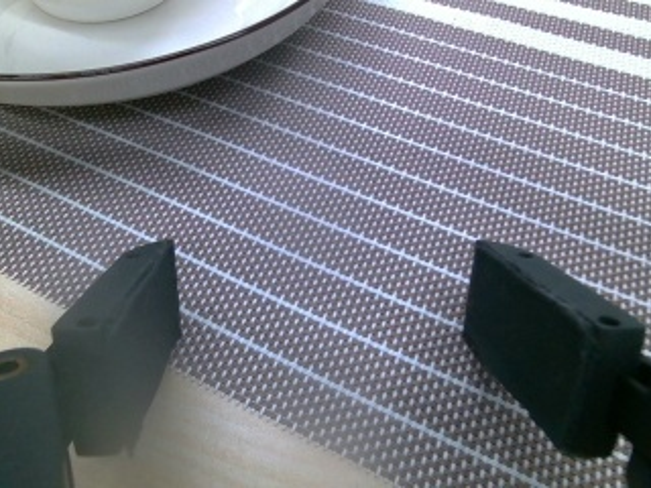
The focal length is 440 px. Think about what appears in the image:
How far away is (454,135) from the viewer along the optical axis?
5.54 inches

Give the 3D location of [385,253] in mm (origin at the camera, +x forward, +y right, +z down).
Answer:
(118, 15, 2)

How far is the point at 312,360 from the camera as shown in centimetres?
10.2

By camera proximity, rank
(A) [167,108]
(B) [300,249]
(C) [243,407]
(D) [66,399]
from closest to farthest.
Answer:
(D) [66,399]
(C) [243,407]
(B) [300,249]
(A) [167,108]

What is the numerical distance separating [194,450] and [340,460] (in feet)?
0.101

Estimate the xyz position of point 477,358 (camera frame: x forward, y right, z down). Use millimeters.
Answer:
(106, 35, 27)

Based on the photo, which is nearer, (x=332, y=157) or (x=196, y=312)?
(x=196, y=312)

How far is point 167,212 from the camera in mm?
119

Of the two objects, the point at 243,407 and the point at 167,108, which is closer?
the point at 243,407

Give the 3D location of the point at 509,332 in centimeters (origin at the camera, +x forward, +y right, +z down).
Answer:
(8.1, 3.2, 1.6)

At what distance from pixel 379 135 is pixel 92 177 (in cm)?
8.7

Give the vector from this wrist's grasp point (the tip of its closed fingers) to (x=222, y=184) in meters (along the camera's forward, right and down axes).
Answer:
(0.013, -0.028, -0.024)

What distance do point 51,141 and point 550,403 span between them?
5.67 inches

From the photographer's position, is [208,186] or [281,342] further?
[208,186]

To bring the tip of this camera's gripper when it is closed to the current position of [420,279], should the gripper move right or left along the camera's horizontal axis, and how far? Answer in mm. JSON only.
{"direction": "right", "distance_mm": 26}

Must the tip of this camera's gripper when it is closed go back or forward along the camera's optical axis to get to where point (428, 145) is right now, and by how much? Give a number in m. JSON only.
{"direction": "forward", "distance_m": 0.025}

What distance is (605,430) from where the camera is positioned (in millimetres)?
70

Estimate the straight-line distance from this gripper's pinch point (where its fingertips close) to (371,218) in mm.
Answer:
22

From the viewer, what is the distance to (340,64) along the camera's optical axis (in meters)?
0.154

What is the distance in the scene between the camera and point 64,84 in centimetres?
9.8

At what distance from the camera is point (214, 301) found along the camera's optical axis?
0.107 metres

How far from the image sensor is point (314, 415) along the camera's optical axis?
3.80 inches

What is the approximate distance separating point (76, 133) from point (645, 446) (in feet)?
0.499

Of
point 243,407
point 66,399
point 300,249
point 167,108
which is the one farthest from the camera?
point 167,108

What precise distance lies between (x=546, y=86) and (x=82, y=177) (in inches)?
5.98

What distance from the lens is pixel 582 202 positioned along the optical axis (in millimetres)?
131
